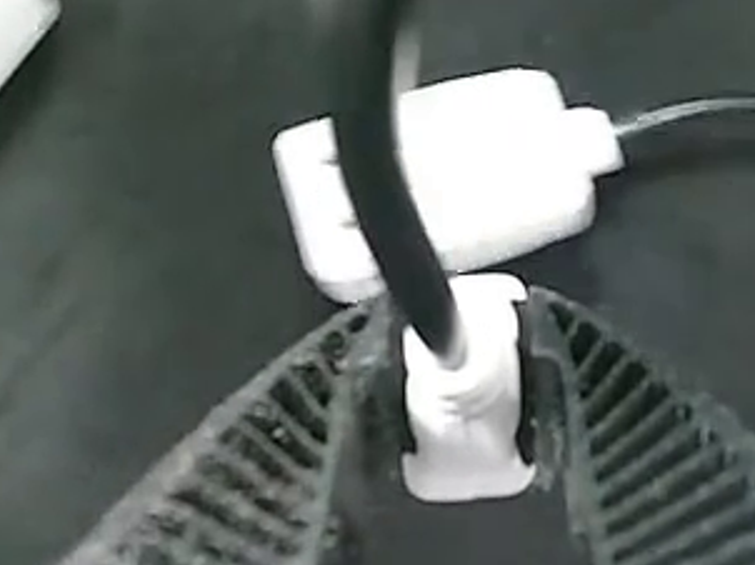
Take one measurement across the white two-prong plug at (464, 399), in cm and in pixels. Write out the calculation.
True size ≈ 2.6 cm
Edges: (458, 277), (470, 502)
Size in the image = √((470 − 458)² + (502 − 277)²) = 225 px
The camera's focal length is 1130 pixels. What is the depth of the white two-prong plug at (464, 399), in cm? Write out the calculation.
Distance = focal length × true size / size in the image = 1130 × 2.6 / 225 = 13.1 cm
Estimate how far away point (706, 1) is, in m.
0.223
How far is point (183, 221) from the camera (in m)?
0.212
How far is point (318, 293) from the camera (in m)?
0.207
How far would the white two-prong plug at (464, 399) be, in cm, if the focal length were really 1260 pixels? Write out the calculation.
Distance = focal length × true size / size in the image = 1260 × 2.6 / 225 = 14.6 cm
